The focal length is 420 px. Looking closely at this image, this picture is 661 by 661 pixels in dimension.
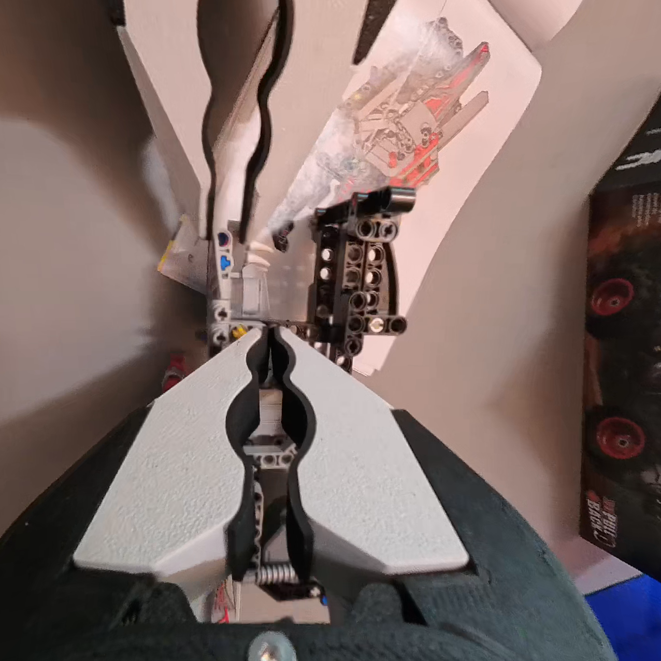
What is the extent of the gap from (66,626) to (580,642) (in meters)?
0.068

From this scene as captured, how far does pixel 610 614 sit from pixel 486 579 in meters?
0.404

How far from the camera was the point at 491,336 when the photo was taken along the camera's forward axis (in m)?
0.280

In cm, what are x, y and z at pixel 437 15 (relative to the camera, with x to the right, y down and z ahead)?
(4.6, -14.6, 22.2)

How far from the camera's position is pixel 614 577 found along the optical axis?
39.2 centimetres

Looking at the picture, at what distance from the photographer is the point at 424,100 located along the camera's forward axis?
0.229 m

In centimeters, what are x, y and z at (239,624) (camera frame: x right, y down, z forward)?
(-1.2, 3.8, 4.8)

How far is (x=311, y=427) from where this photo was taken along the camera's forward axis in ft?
0.294

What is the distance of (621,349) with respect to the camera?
0.300 m

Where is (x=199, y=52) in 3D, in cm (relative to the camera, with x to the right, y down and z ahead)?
(-3.7, -7.3, 11.5)

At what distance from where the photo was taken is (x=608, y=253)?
29.6 cm

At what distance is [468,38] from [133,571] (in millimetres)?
263

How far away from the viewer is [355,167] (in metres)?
0.219

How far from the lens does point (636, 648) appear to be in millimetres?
316

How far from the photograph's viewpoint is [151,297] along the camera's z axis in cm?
18.0

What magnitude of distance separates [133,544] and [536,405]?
302 millimetres
